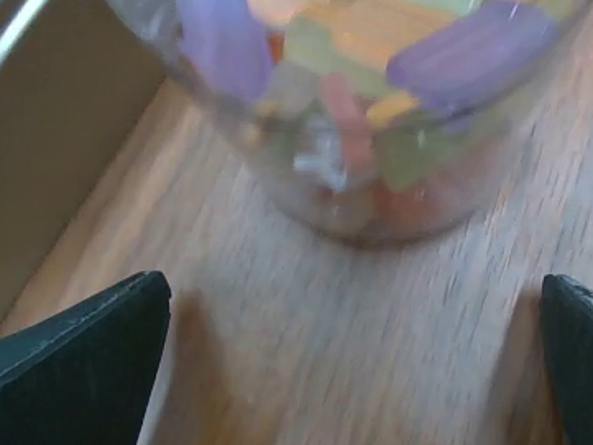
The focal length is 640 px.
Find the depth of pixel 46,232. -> about 17.4 centimeters
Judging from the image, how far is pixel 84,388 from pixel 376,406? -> about 6.9 centimeters
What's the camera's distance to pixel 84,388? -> about 11.4 centimeters
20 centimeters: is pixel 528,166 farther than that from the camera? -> no
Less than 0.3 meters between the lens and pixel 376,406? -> yes
